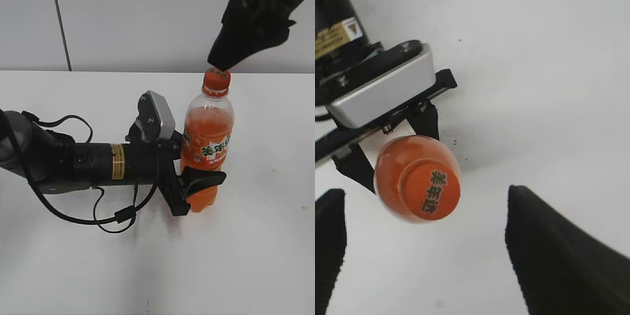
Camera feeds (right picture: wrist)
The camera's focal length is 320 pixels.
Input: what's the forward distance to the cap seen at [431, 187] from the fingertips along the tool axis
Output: About 1.5 inches
